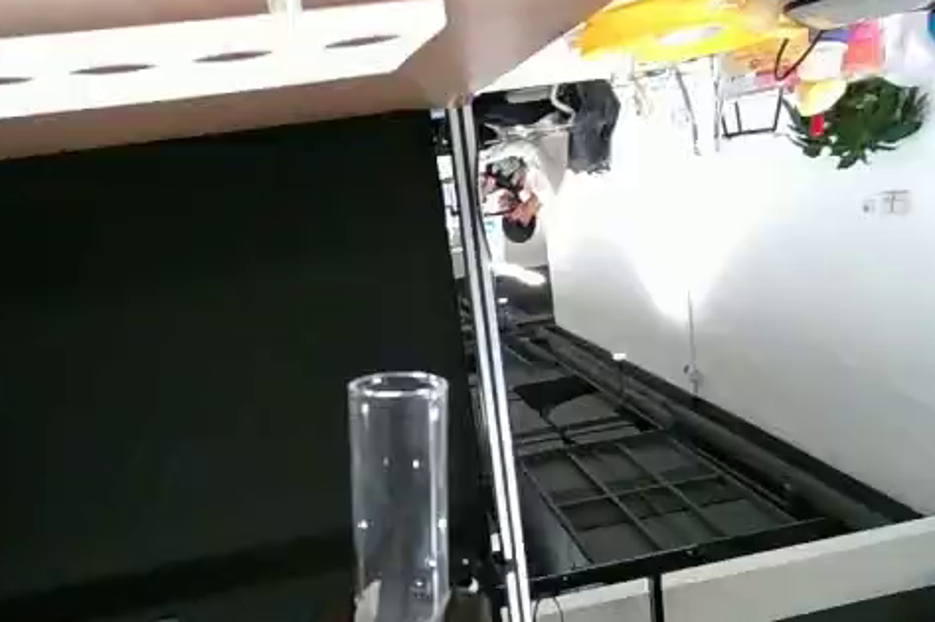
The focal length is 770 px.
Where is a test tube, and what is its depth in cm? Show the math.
Location: (398, 411)
Edges: (356, 612), (443, 612)
Size in the image = 443 - 356 = 87 px
Real size ~ 1.6 cm
Distance from the camera = focal length * real size / size in the image = 770 * 1.6 / 87 = 14.2 cm
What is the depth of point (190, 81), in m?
0.207
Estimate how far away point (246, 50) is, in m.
0.185
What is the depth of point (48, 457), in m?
1.324
